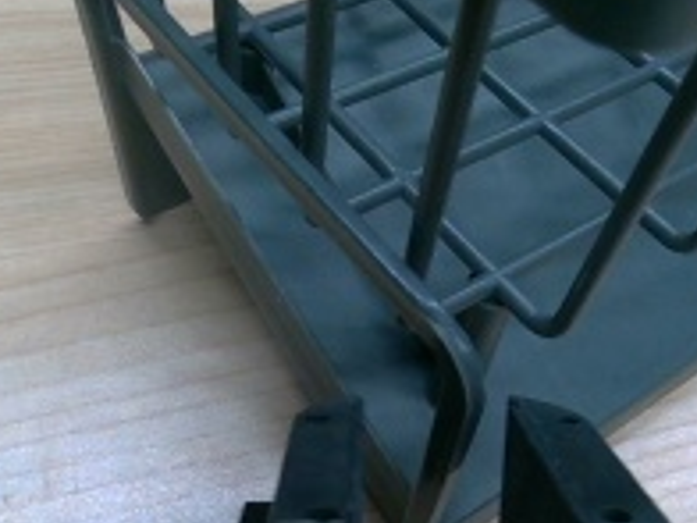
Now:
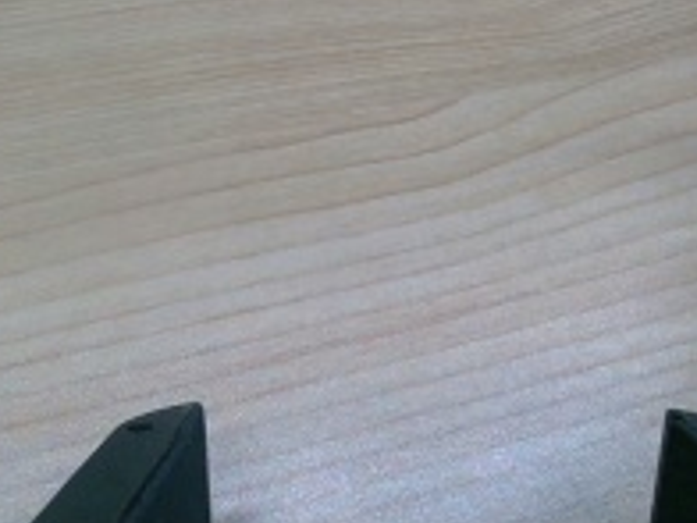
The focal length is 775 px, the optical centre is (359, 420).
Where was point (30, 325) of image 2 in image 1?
[131, 383]
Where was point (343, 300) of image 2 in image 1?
hidden
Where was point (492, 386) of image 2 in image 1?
hidden
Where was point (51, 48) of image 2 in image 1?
hidden
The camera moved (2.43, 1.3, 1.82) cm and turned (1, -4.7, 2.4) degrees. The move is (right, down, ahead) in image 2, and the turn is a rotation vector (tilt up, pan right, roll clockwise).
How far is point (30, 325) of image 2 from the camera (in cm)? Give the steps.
Same point in image 1: (131, 383)
Lens distortion: small
With the camera's turn undone = (131, 383) rotated by (-1, 4.7, -2.4) degrees = (198, 405)
Shift in x = 198 − 30 = 168 px
Pixels from centre = 198 − 359 = -161 px
Depth = (focal length × move right − pixels from centre × move ahead) / shift = (775 × 2.43 − (-161) × 1.82) / 168 = (1883.25 − (-293.02)) / 168 = 2176.27 / 168 = 13.0 cm
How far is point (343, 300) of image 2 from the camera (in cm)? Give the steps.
Same point in image 1: hidden, so can't triangulate
Depth by eye ≈ 13.2 cm
